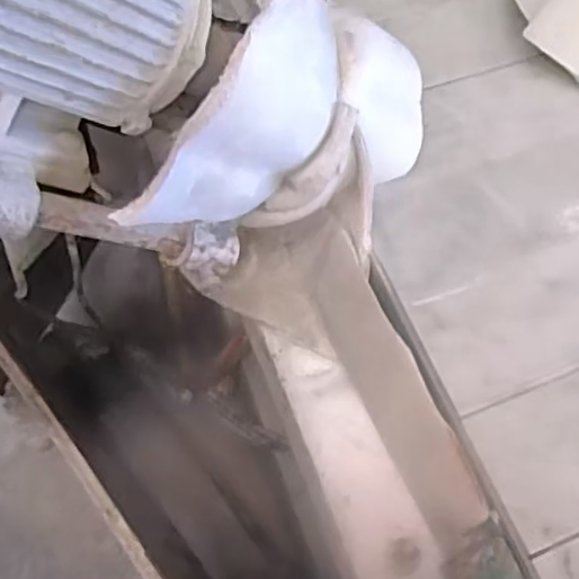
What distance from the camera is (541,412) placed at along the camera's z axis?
0.527 metres

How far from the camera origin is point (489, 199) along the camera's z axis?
2.040 feet

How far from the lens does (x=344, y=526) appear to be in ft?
1.882

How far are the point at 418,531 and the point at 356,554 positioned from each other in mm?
51

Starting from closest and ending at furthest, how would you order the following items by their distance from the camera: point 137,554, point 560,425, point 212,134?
point 212,134 → point 560,425 → point 137,554

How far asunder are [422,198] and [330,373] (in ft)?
0.567

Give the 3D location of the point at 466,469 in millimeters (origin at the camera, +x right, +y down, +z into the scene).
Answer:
(130, 131, 528)

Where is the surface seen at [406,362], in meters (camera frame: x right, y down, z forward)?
(0.092, 0.056, 0.563)

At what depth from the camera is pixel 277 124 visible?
0.500 m

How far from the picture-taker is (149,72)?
468mm

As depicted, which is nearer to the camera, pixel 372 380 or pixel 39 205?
pixel 39 205

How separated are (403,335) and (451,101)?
0.805ft

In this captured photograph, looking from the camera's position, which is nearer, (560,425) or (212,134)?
(212,134)

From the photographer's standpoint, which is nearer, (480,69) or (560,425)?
(560,425)

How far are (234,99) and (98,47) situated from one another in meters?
0.088

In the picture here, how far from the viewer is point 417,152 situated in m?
0.622

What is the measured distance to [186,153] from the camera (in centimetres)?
47.5

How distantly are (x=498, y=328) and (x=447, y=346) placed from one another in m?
0.045

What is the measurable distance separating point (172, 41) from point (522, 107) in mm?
355

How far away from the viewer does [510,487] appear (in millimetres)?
505

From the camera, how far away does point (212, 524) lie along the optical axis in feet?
4.293

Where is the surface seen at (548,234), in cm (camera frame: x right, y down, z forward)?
(22.3, -4.7, 60.6)

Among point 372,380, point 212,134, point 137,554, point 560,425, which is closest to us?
point 212,134
